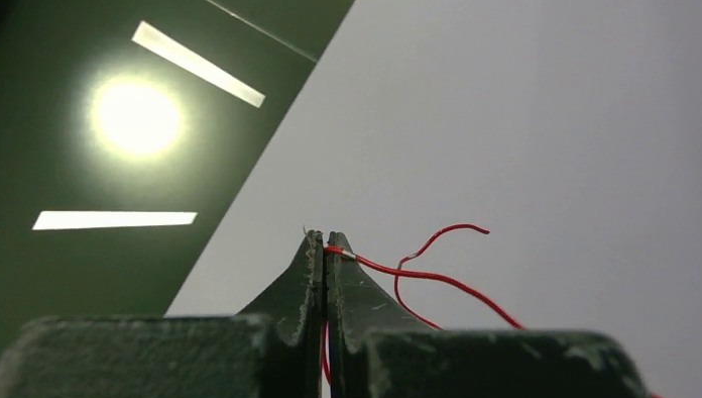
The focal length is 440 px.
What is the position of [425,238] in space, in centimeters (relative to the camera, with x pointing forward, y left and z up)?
(65.0, -10.8, -5.8)

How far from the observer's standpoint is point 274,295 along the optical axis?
3.54 inches

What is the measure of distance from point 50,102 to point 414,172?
88.4 centimetres

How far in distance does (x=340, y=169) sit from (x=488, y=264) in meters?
0.257

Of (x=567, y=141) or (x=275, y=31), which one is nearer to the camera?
(x=567, y=141)

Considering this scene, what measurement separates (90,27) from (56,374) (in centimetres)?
116.7

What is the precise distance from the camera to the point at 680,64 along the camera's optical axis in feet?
1.871

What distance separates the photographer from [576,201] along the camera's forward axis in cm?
60.2

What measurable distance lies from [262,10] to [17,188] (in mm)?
722

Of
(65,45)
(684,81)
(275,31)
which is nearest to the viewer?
(684,81)

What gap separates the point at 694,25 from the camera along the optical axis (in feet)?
1.855

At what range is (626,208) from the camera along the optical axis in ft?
1.931

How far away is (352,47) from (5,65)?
917 mm

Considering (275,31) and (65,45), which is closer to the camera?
(275,31)

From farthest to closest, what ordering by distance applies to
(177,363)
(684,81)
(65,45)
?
(65,45) → (684,81) → (177,363)

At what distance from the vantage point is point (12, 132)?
0.997 m

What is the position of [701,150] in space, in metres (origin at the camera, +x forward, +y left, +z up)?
(0.567, -0.442, 0.062)

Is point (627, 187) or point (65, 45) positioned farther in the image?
point (65, 45)

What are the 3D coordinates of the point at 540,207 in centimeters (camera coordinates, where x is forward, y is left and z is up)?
(61.3, -26.0, -1.1)

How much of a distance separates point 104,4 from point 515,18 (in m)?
0.888

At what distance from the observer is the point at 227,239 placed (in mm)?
726

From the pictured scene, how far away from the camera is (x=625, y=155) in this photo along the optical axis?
1.928ft

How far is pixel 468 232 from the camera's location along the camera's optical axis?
0.635m
